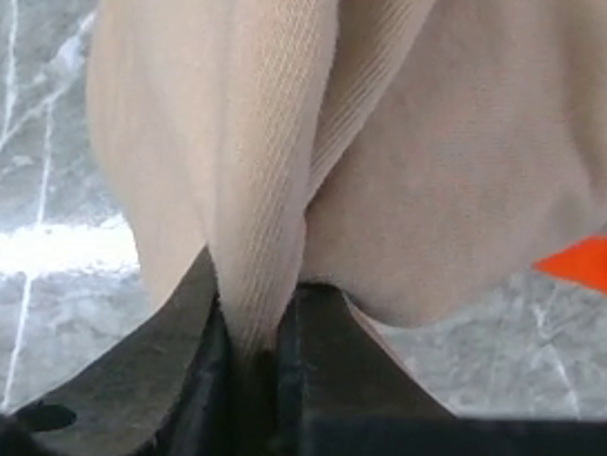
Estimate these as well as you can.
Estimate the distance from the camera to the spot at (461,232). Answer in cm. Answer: 16.5 cm
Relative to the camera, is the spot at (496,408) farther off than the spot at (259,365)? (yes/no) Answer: yes
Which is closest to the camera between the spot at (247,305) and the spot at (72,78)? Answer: the spot at (247,305)
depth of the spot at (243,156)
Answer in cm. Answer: 11.8 cm
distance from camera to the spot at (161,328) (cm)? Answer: 10.1 cm
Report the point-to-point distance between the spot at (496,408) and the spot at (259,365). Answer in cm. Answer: 33.8 cm
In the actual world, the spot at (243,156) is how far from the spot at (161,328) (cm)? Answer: 2.8 cm
